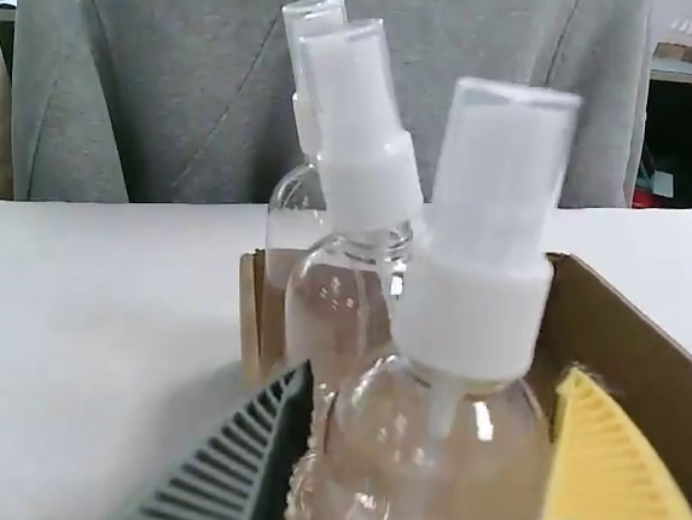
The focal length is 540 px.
* **depth offset the spot at pixel (215,370) relative to the spot at pixel (441,468):** 15.7 cm
* **distance from the spot at pixel (441,468) to the spot at pixel (583,122):** 46.2 cm
* **distance from camera to the spot at pixel (602,284):** 22.8 cm
* **the spot at pixel (583,122) range from camera:** 48.0 cm
* **the spot at pixel (325,134) vs the spot at pixel (102,271) nearer:** the spot at pixel (325,134)
* **Euclidean distance the spot at pixel (602,284) to the spot at pixel (325,134):** 15.9 cm
* **the spot at pixel (617,302) z-depth:** 22.0 cm
